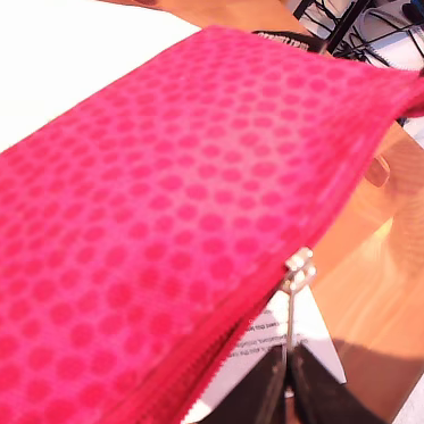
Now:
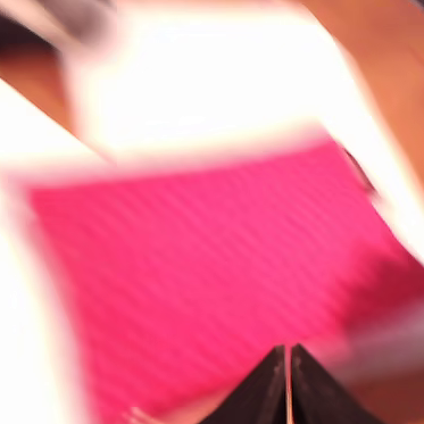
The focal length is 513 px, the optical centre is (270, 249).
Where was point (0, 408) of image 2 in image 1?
out of view
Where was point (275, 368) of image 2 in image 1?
on the gripper
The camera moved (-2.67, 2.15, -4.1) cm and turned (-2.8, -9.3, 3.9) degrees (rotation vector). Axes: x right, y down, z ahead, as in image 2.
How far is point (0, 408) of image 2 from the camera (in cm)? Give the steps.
Same point in image 1: out of view, so can't triangulate
Estimated depth ≈ 22.1 cm
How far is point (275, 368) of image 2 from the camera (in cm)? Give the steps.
Same point in image 1: it moves with the camera, so can't triangulate
Estimated depth ≈ 11.5 cm
